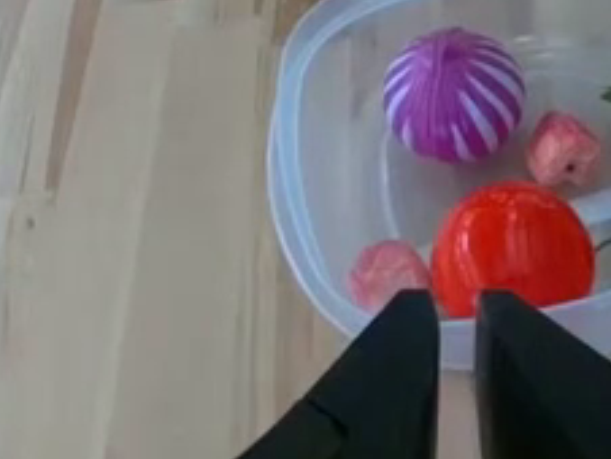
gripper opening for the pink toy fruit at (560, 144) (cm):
2.6
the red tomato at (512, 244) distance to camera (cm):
29.1
